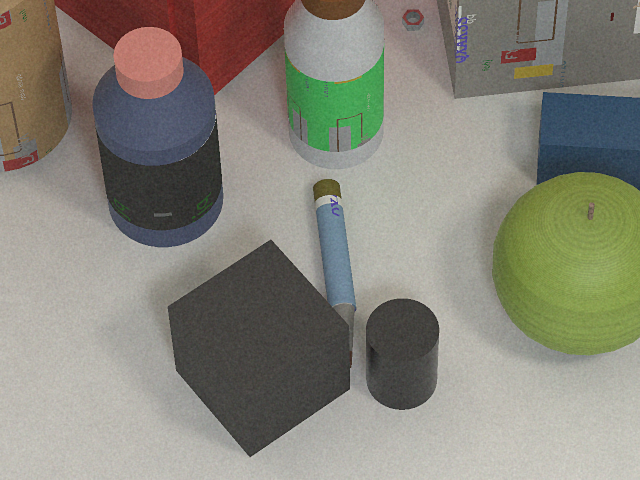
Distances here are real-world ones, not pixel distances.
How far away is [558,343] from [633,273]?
4.8 cm

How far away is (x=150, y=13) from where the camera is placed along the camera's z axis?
1195mm

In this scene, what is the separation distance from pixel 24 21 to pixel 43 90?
0.056 metres

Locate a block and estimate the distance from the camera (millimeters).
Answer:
(260,347), 1094 millimeters

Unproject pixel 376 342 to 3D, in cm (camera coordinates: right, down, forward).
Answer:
(2.5, 4.5, 110.9)

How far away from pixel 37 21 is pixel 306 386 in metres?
0.205

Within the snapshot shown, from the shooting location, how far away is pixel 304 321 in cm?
110.0

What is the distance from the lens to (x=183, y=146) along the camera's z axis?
112.6 cm

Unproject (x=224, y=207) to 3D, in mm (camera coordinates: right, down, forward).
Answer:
(-46, -16, 1202)

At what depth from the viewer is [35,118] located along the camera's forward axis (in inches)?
46.62

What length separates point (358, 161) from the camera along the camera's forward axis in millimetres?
1211

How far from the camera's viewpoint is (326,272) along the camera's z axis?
1.169 m

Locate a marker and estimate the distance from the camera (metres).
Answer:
(335, 252), 1.171 metres

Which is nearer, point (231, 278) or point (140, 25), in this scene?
point (231, 278)

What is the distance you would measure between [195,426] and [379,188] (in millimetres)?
154

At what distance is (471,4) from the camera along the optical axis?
3.840 ft

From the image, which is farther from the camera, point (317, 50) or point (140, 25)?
point (140, 25)

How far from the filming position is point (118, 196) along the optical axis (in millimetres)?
1167
